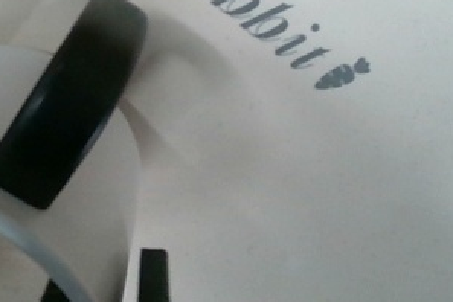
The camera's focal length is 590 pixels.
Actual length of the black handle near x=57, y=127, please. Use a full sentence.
The maximum extent of the black handle near x=57, y=127 is roughly 5 centimeters.
